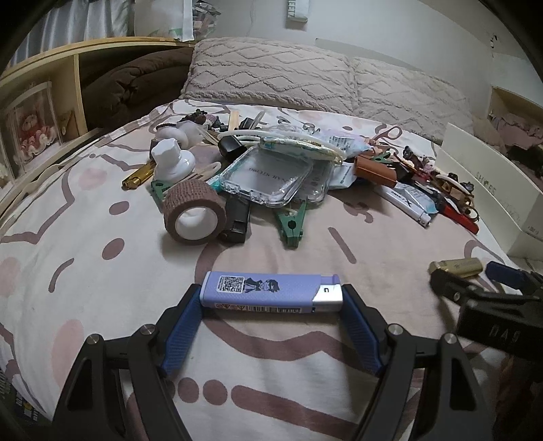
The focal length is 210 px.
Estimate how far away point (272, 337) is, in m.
0.098
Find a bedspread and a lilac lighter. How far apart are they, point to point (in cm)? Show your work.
Bedspread: at (312, 385), depth ≈ 7.7 cm
Lilac lighter: at (236, 291), depth ≈ 10.5 cm
Difference across the image ≈ 5.5 cm
Depth difference = 10.5 − 7.7 = 2.8 cm
Total distance = √(difference across the image² + depth difference²) = √(5.5² + 2.8²) = 6.2 cm
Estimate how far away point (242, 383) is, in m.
0.077
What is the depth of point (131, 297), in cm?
10.1
